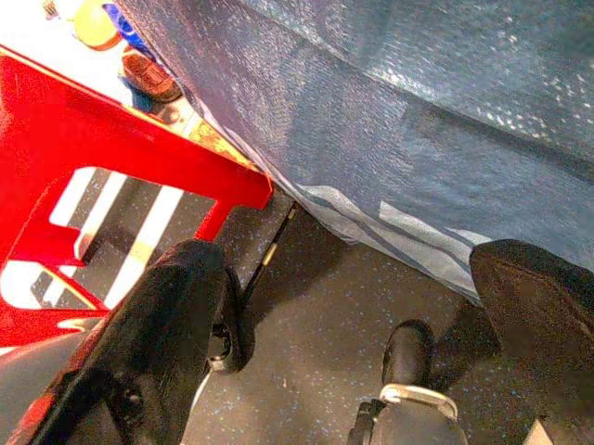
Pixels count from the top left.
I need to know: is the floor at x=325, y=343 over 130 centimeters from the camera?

nope

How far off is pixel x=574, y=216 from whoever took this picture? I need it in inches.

approximately 6.5 inches

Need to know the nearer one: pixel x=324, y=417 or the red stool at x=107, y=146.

the red stool at x=107, y=146

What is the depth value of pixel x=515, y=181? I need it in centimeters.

approximately 16.5 centimeters

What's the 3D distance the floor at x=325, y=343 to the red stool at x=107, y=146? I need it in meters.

approximately 0.451 meters

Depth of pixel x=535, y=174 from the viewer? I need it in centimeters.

approximately 15.2 centimeters

